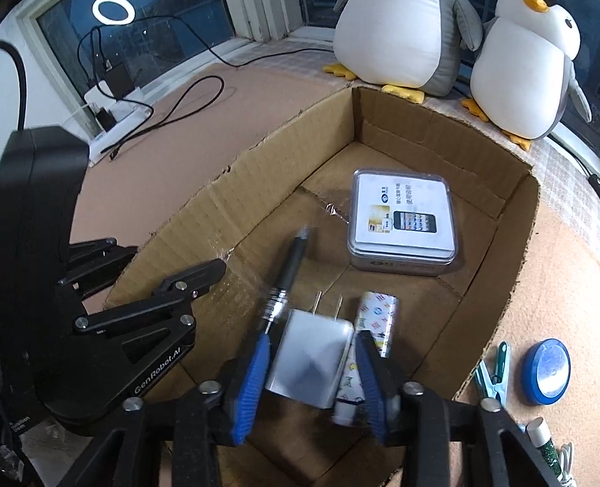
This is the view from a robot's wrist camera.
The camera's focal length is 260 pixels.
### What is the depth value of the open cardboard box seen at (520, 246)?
108 millimetres

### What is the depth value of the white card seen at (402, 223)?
157 millimetres

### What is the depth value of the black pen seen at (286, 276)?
169 millimetres

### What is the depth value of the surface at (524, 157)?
218 millimetres

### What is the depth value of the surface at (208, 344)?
166 millimetres

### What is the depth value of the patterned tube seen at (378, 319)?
145 millimetres

